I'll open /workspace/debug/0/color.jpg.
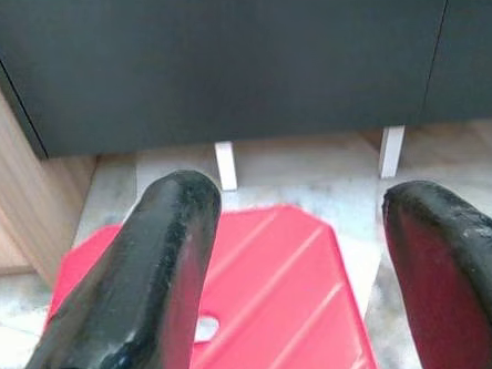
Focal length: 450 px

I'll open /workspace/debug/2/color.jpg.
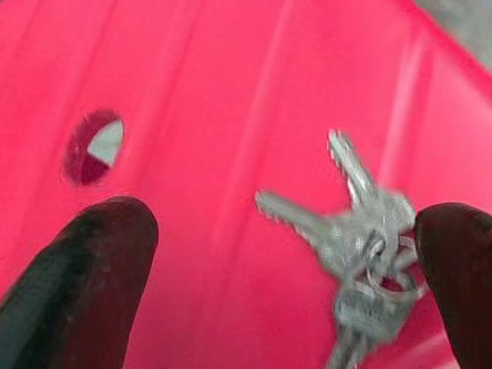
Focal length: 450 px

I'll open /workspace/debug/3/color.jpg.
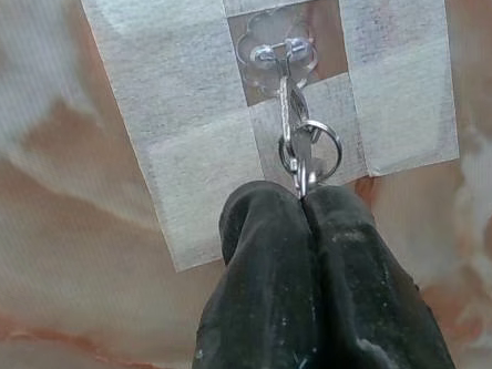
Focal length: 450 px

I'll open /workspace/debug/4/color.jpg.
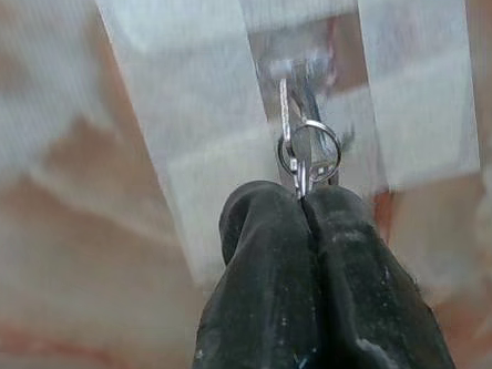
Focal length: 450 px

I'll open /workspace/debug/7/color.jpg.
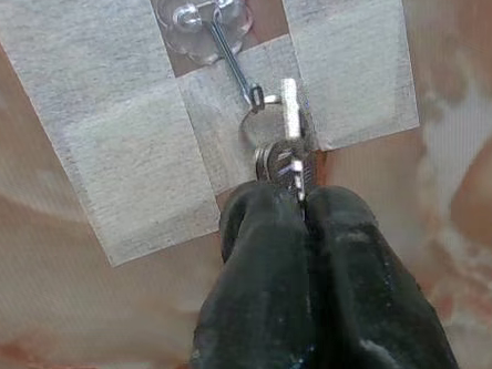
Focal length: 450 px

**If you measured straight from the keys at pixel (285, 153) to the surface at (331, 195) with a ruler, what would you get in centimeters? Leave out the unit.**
2.5

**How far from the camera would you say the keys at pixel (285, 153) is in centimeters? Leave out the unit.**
12.2

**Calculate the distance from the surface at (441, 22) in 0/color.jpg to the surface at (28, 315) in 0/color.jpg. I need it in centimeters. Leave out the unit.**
92.4

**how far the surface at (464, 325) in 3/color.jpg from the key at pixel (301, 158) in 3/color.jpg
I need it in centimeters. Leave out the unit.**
10.5

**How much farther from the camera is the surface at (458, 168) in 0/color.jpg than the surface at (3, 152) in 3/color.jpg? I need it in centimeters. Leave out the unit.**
95.8

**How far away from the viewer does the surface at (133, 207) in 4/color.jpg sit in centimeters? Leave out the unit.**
12.3

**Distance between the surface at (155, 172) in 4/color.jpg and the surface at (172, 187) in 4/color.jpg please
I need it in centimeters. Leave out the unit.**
0.6

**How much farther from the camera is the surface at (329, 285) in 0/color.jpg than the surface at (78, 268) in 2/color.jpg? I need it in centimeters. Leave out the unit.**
29.3

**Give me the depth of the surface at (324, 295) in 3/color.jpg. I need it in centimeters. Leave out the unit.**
6.2

